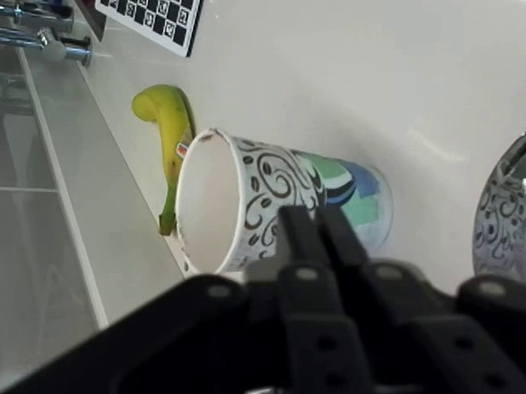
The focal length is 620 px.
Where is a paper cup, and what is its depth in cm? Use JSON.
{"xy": [245, 177], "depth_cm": 33.2}
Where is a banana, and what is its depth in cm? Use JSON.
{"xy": [158, 105], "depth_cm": 70.3}
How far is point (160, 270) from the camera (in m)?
0.691
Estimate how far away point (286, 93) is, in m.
0.515
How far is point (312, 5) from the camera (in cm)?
48.7
